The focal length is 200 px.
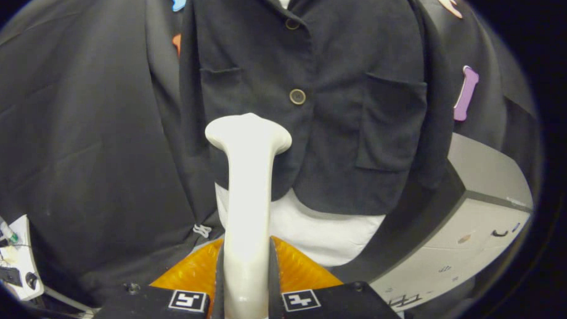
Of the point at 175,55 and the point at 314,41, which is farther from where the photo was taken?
the point at 175,55

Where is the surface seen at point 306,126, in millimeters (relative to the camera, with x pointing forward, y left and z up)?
(216, -26, 42)

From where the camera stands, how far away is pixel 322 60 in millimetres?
180

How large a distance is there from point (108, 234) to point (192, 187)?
0.535 meters

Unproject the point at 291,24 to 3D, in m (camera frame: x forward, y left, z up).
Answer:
(0.163, -0.016, 0.162)

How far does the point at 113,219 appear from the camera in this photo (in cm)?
59.1

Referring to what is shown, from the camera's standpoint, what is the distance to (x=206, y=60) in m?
0.222

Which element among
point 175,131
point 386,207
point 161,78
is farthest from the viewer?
point 175,131

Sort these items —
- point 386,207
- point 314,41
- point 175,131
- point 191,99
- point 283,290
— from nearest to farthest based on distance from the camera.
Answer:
point 283,290, point 314,41, point 386,207, point 191,99, point 175,131

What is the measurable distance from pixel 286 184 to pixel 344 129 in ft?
0.331

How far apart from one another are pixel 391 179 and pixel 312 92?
14.4 cm

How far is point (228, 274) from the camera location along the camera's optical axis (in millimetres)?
87

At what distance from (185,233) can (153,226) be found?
225mm

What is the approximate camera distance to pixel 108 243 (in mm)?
558

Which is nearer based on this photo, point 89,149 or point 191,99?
point 191,99

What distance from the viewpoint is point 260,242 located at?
106 millimetres

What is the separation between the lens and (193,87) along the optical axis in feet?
0.874

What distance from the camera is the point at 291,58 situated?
0.615ft

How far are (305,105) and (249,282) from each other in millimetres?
192

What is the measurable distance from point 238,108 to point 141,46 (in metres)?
0.747

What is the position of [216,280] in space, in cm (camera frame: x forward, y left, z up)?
(7.6, 3.0, -6.8)

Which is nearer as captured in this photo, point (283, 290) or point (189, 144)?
point (283, 290)

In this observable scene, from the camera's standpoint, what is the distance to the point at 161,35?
0.526 m
